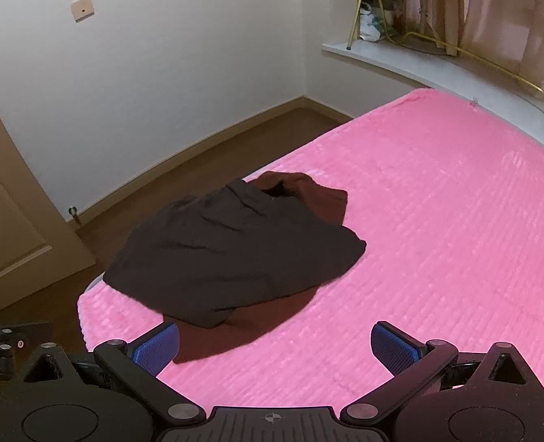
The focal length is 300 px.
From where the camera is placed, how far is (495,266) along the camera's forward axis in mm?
460

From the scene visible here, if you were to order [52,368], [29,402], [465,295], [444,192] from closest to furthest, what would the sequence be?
[29,402] < [52,368] < [465,295] < [444,192]

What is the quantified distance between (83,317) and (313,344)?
427mm

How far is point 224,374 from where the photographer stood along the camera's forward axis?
40.3 centimetres

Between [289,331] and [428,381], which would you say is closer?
[428,381]

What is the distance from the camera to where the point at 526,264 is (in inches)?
17.70

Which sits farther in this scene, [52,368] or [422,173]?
[422,173]

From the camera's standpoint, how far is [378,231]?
1.785 feet

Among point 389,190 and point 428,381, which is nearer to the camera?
point 428,381

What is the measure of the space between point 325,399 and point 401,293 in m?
0.209

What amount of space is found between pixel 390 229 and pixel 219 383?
402 mm

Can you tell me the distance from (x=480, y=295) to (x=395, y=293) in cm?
16.6

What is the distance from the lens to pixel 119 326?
46.1cm

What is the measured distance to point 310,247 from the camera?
1.684 ft

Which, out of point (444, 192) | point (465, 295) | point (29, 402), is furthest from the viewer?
point (444, 192)

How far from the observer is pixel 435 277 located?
46.5 cm

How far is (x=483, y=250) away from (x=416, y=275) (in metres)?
0.168

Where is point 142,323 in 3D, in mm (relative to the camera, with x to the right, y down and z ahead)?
(-221, 170, 461)

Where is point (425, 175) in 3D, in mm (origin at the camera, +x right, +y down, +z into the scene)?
(354, -112, 635)

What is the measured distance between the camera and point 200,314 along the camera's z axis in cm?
45.9

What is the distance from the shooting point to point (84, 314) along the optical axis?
0.482 meters

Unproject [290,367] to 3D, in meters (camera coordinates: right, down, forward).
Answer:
(0.027, 0.210, 0.402)

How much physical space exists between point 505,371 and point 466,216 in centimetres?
59.1
